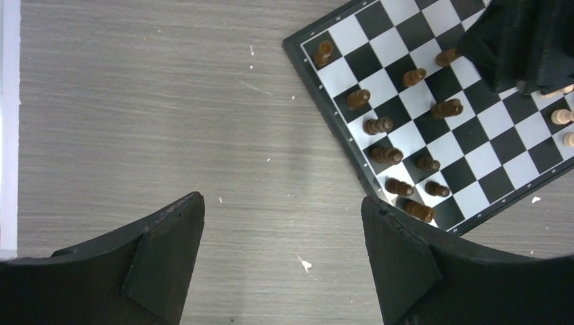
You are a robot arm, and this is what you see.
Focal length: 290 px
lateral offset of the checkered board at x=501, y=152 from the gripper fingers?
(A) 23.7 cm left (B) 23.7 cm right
B
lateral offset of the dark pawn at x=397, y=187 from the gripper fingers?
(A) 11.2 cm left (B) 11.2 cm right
B
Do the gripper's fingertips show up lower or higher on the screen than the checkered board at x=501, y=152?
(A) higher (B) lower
B
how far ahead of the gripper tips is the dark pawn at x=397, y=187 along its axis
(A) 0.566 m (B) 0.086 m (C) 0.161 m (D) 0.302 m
B
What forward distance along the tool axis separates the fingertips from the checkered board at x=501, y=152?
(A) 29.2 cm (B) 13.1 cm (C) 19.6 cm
B
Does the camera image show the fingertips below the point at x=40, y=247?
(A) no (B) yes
A
